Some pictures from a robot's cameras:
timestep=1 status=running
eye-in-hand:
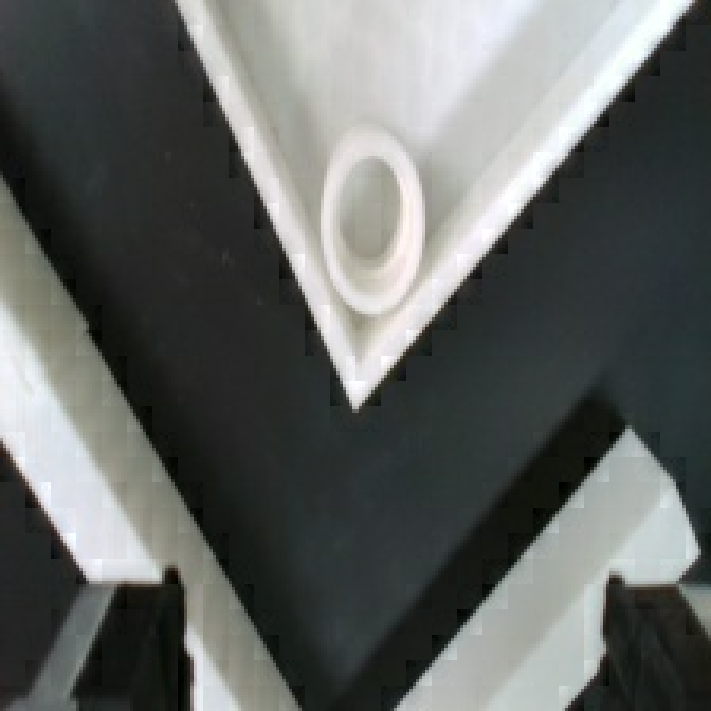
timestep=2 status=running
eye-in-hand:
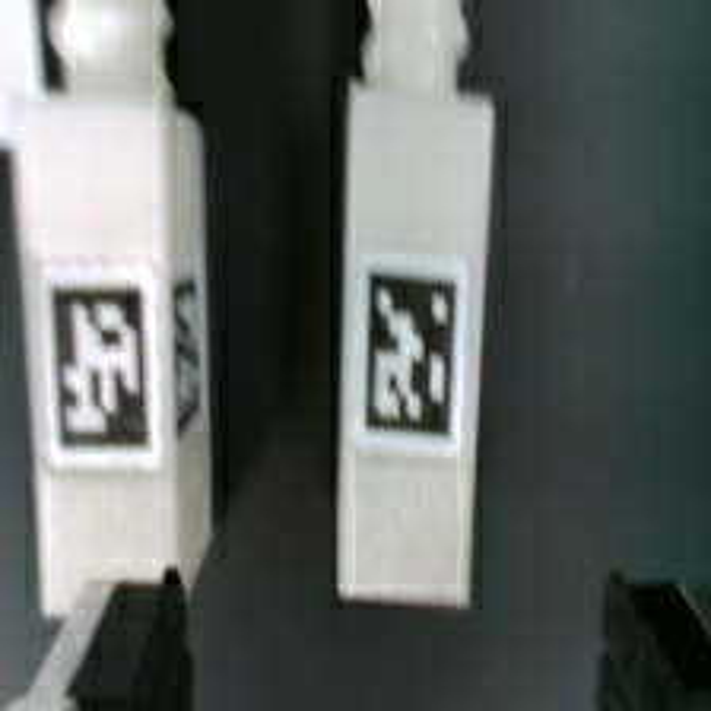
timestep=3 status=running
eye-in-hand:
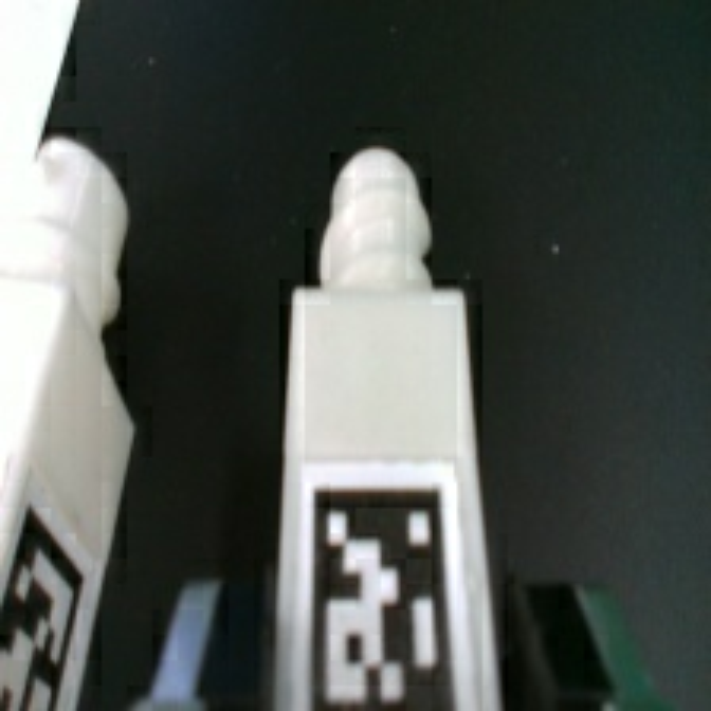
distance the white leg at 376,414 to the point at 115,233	2.8 inches
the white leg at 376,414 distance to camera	3.0 inches
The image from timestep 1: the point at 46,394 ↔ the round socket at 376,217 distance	4.5 inches
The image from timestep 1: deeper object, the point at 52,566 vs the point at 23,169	The point at 52,566
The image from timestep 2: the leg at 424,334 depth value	4.4 inches
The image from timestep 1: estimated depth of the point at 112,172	7.0 inches
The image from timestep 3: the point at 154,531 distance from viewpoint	4.2 inches
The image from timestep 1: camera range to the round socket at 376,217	7.2 inches
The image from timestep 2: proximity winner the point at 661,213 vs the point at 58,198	The point at 58,198
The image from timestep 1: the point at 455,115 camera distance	7.0 inches
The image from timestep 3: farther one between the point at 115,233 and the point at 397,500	The point at 115,233
